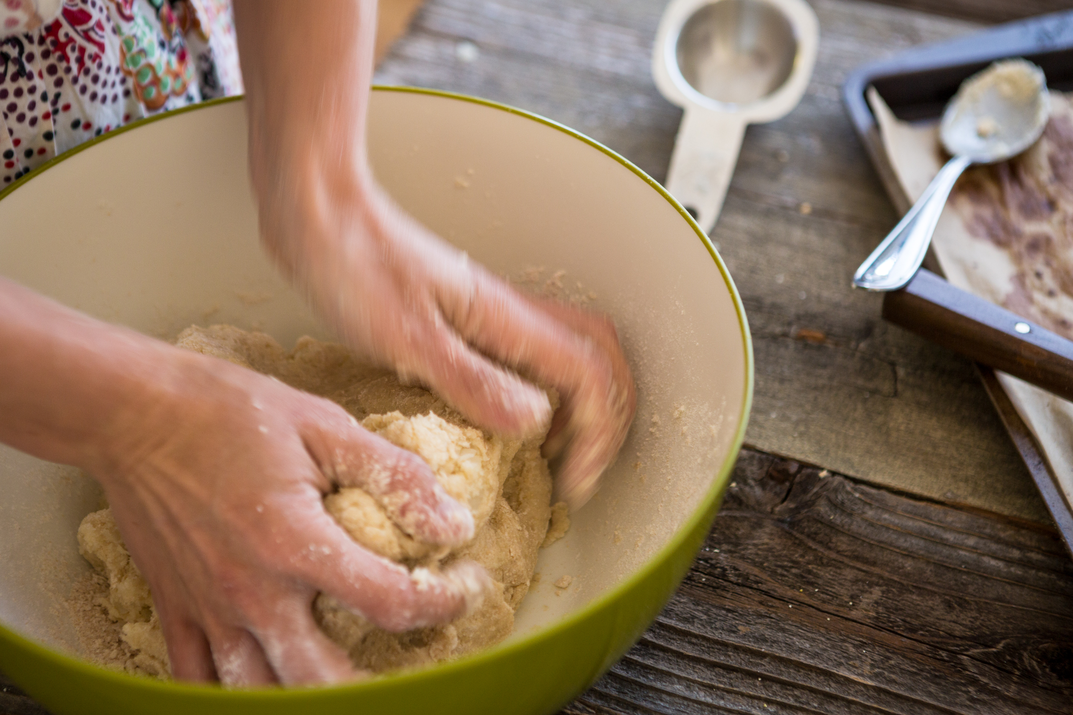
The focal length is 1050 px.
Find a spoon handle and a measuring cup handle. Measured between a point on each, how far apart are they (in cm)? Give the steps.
Spoon handle: at (910, 235), depth: about 54.4 cm
Measuring cup handle: at (704, 162), depth: about 61.3 cm
Difference across the image: about 10.8 cm
Depth difference = 61.3 - 54.4 = 6.9 cm
Straight-line distance = sqrt(difference across the image^2 + depth difference^2) = sqrt(10.8^2 + 6.9^2) = 12.8 cm
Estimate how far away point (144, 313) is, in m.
0.491
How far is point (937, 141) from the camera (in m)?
0.645
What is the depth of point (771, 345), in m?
0.554
